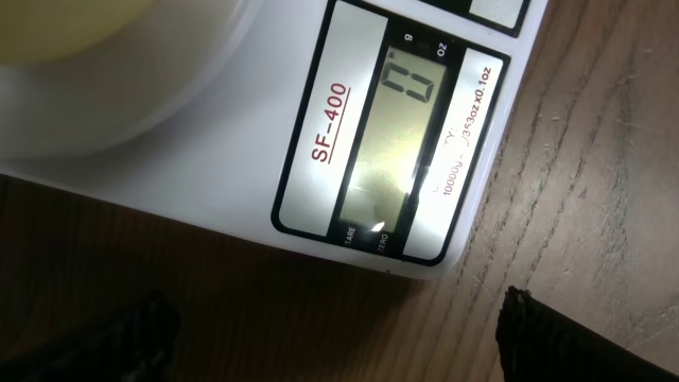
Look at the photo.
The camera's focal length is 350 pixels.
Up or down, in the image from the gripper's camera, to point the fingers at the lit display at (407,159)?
Up.
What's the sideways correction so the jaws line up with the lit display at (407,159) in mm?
Best guess: 21 mm to the right.
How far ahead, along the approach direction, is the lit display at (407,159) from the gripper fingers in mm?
About 26 mm along the axis.
